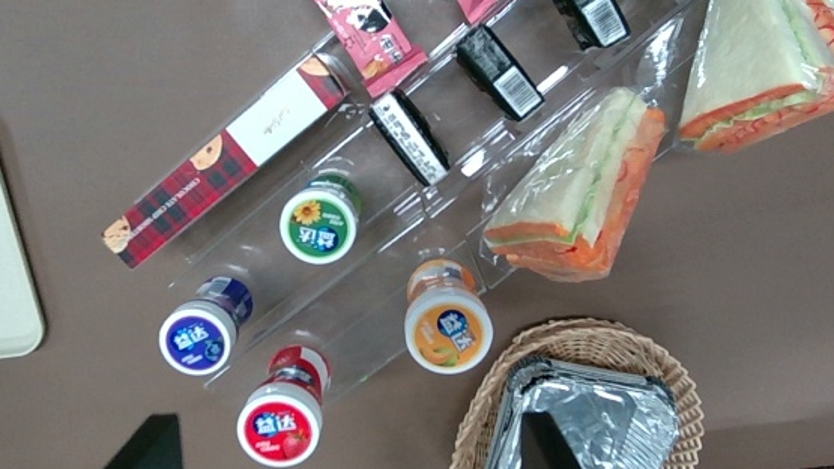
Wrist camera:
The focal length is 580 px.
Input: From the camera's perspective, is 'to the right of the lidded cups at pixel 283,426' a wrong description of where the orange-edged wedge at pixel 574,193 is? Format: JSON
Output: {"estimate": "no"}
Input: Which sits closer to the frame's right border: the sandwich at pixel 777,24 or the orange-edged wedge at pixel 574,193? Format: JSON
Output: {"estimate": "the sandwich"}
Input: Approaching the sandwich at pixel 777,24 to sweep it over to the lidded cups at pixel 283,426: come at it from the left or right, in camera terms? Format: JSON
Output: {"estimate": "right"}
